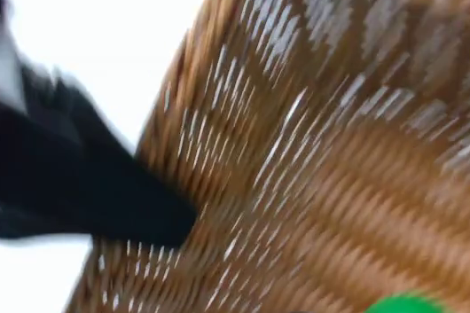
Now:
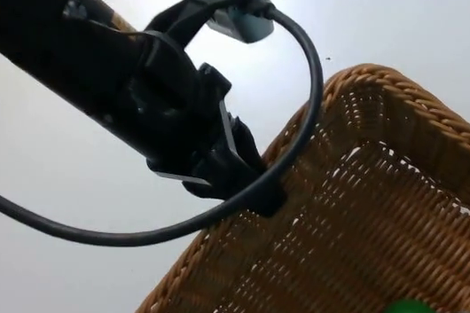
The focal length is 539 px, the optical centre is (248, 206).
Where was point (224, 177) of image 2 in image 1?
moved
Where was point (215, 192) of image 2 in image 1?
moved
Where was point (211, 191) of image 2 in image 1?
moved
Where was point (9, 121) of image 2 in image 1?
out of view
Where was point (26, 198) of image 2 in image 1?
out of view
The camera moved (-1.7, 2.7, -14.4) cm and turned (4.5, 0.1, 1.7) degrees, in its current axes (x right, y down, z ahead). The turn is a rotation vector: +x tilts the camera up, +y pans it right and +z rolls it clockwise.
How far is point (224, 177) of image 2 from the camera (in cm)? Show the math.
Match in image 1: it moved, so can't triangulate
Estimated depth ≈ 30.3 cm
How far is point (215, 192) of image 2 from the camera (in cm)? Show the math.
Match in image 1: it moved, so can't triangulate
Estimated depth ≈ 31.9 cm
